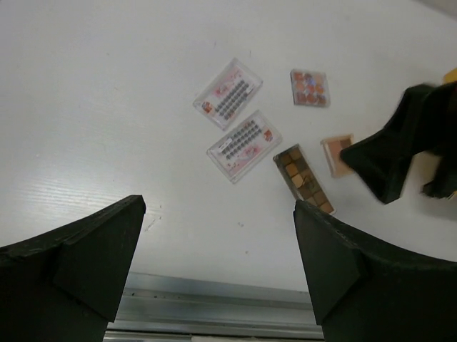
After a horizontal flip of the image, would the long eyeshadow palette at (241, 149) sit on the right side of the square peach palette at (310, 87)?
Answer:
yes
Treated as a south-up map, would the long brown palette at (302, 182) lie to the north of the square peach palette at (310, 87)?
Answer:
yes
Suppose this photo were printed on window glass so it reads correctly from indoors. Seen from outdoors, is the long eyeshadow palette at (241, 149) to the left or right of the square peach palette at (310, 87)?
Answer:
right
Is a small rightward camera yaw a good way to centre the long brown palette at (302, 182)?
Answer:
yes
